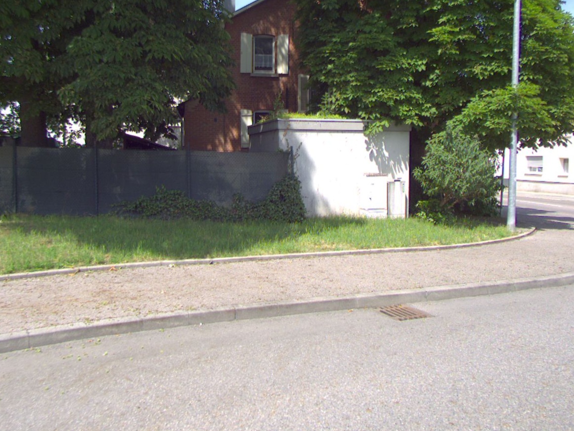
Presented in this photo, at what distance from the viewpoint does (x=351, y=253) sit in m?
8.05

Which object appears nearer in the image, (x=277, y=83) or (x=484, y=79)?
(x=484, y=79)

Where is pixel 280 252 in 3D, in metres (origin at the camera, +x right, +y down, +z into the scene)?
(-0.12, 0.54, 7.59)

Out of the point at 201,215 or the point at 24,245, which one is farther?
the point at 201,215

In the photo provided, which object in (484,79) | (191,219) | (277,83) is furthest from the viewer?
(277,83)

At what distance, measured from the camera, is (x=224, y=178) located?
1052 centimetres

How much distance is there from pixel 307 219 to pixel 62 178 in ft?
17.6

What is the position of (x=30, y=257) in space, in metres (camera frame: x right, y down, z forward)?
(-3.34, 0.53, 6.07)

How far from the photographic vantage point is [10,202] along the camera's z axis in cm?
1005

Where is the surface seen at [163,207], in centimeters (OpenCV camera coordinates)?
(-269, -15, 1039)

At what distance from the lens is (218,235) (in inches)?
342

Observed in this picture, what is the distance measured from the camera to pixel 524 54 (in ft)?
37.9

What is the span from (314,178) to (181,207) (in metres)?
3.64

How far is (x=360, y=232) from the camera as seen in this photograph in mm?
9232

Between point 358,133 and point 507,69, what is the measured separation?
4.42 m

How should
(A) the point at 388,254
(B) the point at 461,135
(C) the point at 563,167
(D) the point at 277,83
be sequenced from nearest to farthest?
1. (A) the point at 388,254
2. (B) the point at 461,135
3. (D) the point at 277,83
4. (C) the point at 563,167

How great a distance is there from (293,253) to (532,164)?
36.2 m

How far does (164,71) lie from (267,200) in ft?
11.2

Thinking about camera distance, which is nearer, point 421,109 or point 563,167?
point 421,109

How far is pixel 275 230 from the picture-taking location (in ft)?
30.9

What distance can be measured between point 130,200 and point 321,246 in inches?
181

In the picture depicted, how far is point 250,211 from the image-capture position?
1054cm

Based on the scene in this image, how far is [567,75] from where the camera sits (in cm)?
1326
